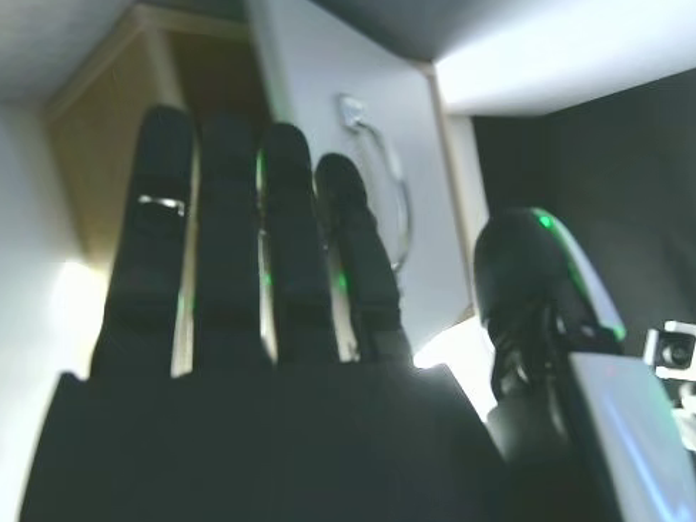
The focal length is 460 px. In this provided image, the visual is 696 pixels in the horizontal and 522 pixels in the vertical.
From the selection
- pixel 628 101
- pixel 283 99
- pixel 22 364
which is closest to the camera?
pixel 283 99

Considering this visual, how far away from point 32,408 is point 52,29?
279 mm

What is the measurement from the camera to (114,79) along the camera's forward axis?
12.41 inches

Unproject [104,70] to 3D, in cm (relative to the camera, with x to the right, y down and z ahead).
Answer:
(-16.1, -12.6, 32.2)

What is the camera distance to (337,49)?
31.1cm

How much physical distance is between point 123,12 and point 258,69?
0.285ft

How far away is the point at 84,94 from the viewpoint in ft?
1.158

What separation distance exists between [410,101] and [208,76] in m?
0.187

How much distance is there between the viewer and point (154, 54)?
282mm

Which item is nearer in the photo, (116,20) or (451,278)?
(116,20)

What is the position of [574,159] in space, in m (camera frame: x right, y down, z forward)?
(0.431, -0.196, 0.854)

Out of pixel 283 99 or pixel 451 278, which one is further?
pixel 451 278

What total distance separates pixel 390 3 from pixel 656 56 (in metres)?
0.478

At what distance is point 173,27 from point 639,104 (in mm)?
778

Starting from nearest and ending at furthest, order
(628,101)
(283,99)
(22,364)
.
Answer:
(283,99) < (22,364) < (628,101)

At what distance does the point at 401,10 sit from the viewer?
1.157 feet

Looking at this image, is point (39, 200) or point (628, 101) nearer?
point (39, 200)

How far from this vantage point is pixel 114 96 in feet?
1.051

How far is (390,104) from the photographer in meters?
0.377

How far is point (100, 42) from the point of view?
31.8 cm

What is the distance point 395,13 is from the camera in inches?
14.02

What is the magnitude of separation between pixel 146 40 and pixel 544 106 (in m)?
0.721

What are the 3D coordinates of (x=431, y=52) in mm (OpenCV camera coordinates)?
(80, -199, 448)
